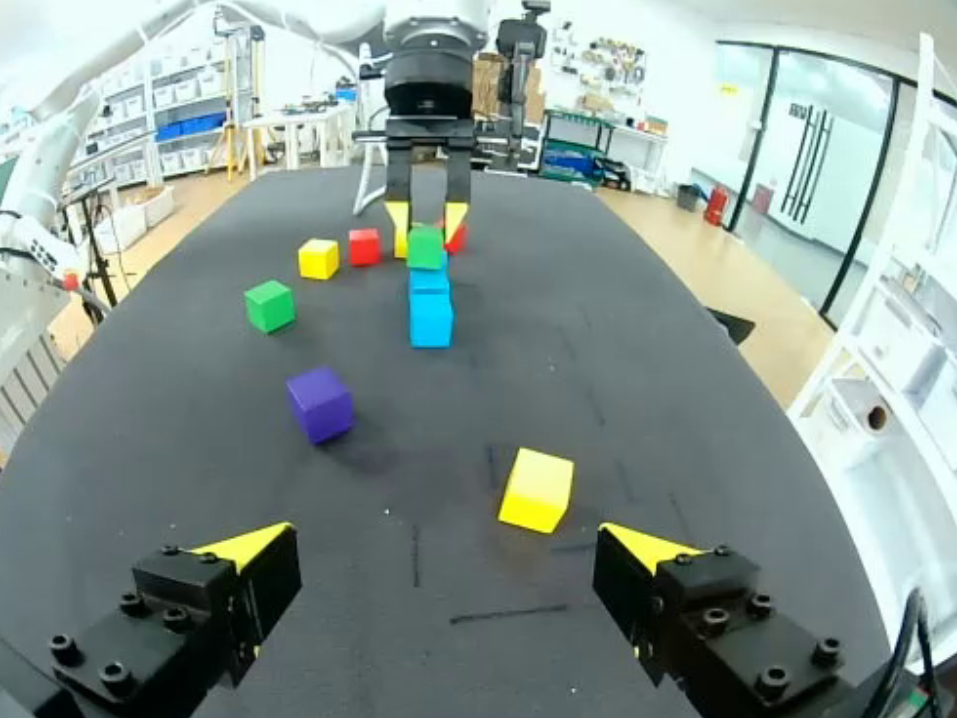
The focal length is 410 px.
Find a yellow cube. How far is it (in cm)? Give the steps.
Pixel: (538, 488)
Edges: (506, 483), (570, 501)
Size in the image = sqrt((570 - 506)^2 + (501 - 483)^2) = 66 px
True size: about 3.3 cm
Distance = focal length * true size / size in the image = 410 * 3.3 / 66 = 20.5 cm
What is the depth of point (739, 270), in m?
2.697
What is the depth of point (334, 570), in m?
0.181
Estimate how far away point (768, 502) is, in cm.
22.9
